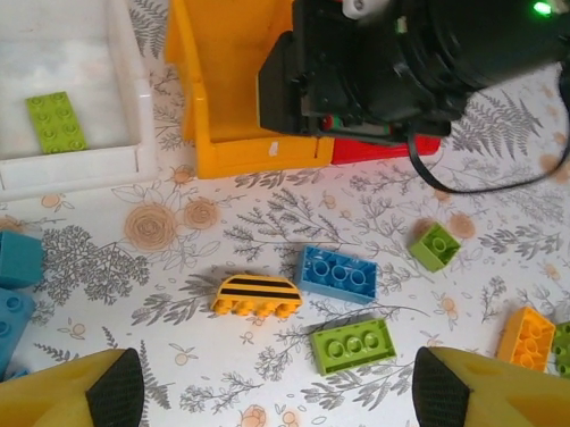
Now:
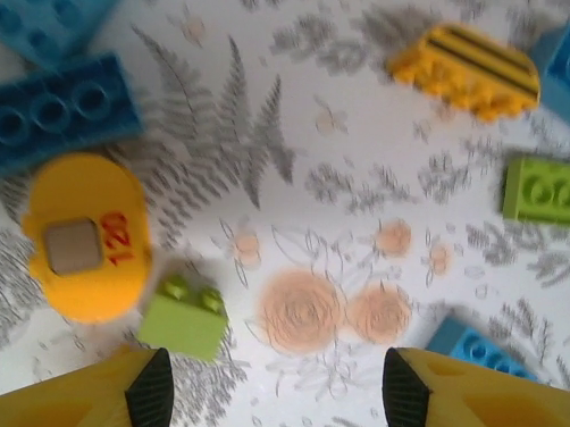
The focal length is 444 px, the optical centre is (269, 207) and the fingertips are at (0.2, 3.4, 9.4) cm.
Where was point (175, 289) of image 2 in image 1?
out of view
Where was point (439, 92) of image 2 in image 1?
[248, 311]
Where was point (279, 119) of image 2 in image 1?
[150, 367]
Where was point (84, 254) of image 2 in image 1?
out of view
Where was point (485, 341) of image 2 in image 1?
out of view
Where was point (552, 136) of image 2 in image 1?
[332, 309]
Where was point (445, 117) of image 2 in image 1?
[259, 323]
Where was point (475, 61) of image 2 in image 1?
[255, 291]
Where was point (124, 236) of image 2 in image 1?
out of view
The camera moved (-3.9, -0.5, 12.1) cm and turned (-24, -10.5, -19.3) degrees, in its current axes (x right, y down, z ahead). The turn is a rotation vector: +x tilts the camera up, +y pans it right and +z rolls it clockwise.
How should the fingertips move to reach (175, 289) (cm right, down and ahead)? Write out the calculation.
Match in image 1: out of view, so can't triangulate
Depth by eye ≈ 17.5 cm
Right of the camera = (x - centre x) * depth / focal length = (175 - 269) * 17.5 / 444 = -3.7 cm
Down from the camera = (y - centre y) * depth / focal length = (289 - 207) * 17.5 / 444 = 3.2 cm
Offset = (right, down, depth) - fingertips = (-3.7, 3.2, 17.5) - (0.2, 3.4, 9.4) = (-3.9, -0.2, 8.1) cm
If I closed now, would that point be between the fingertips? no
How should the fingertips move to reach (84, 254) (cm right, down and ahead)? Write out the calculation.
Match in image 1: out of view, so can't triangulate
Depth by eye ≈ 16.3 cm
Right of the camera = (x - centre x) * depth / focal length = (84 - 269) * 16.3 / 444 = -6.8 cm
Down from the camera = (y - centre y) * depth / focal length = (254 - 207) * 16.3 / 444 = 1.7 cm
Offset = (right, down, depth) - fingertips = (-6.8, 1.7, 16.3) - (0.2, 3.4, 9.4) = (-7.0, -1.7, 6.9) cm
If I closed now, would that point be between the fingertips? no
